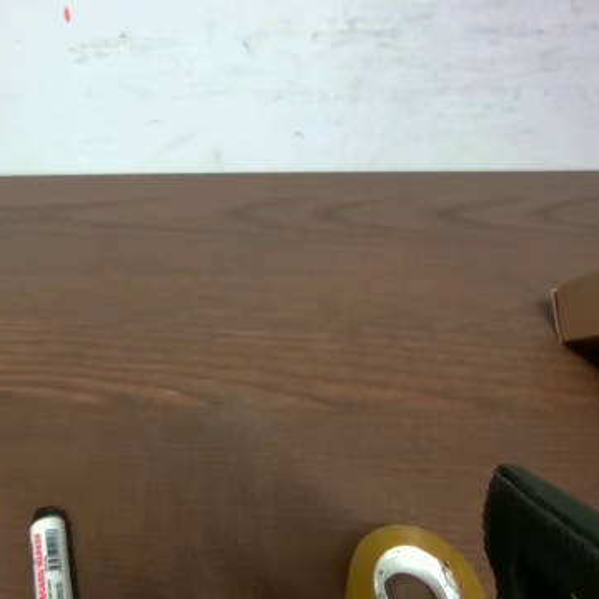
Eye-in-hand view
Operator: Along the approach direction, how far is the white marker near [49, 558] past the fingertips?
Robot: 94mm
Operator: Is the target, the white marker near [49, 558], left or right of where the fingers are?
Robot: left
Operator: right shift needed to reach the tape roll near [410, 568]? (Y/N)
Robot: Y
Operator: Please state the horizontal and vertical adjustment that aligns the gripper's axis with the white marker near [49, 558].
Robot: left by 80mm, down by 136mm
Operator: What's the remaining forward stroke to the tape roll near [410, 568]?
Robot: 84mm
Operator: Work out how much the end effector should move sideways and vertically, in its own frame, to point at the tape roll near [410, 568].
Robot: right by 77mm, down by 130mm
